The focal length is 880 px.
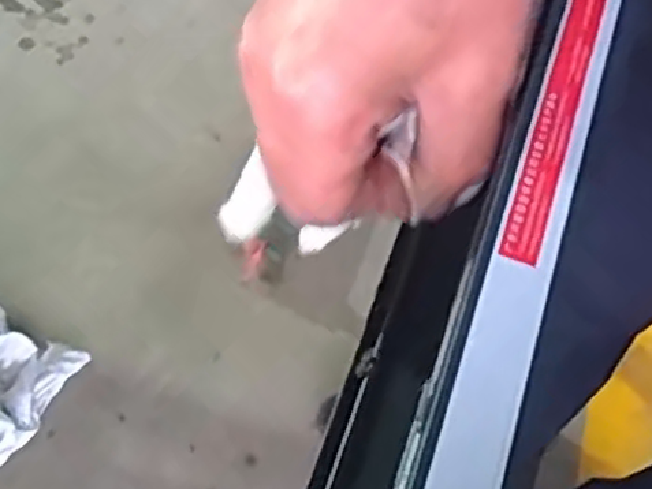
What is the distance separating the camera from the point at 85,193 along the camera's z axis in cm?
126.1

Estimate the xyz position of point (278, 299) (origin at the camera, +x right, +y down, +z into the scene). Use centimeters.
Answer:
(-6.5, 7.5, 120.2)

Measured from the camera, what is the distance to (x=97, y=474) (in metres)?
1.045

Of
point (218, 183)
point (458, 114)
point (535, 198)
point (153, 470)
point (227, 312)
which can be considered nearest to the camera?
point (535, 198)

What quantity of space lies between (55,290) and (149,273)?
130 millimetres

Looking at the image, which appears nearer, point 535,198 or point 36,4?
point 535,198

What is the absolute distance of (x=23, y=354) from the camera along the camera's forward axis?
42.63 inches

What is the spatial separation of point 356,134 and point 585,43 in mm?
76

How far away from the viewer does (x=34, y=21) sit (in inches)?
56.31

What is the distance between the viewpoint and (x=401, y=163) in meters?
0.284

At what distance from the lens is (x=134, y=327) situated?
115.4 centimetres

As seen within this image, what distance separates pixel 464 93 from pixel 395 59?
1.01 inches

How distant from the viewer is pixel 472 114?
265mm

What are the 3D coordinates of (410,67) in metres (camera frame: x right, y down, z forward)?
(0.024, -0.050, 0.251)

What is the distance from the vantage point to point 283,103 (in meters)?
0.247

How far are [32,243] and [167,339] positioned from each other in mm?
242

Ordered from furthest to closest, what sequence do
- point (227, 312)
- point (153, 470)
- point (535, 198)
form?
point (227, 312) > point (153, 470) > point (535, 198)

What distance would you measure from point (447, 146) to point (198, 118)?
111.4cm

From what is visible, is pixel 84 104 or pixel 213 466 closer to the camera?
pixel 213 466

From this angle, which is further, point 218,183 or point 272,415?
point 218,183

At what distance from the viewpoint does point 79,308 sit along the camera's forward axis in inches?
45.63

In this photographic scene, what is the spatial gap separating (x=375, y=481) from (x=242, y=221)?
163 mm

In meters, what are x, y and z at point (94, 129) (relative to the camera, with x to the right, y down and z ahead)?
(-0.351, -0.176, 1.320)
